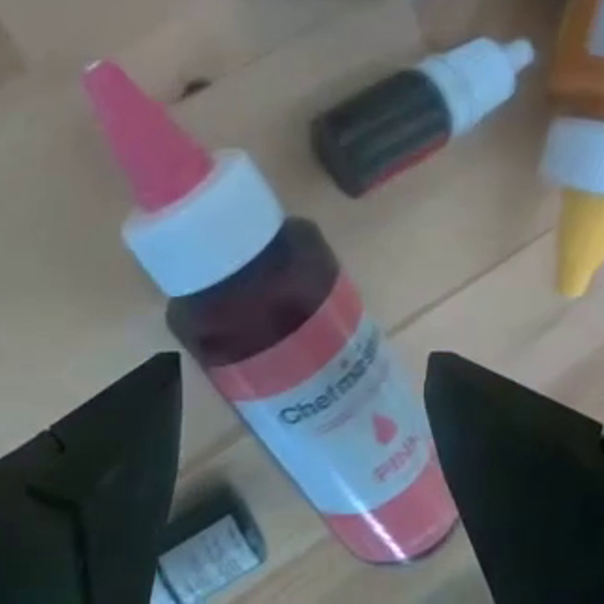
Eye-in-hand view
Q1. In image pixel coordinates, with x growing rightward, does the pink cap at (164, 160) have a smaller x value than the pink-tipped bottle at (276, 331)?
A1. yes

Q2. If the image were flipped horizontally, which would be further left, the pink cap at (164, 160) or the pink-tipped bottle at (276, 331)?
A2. the pink-tipped bottle

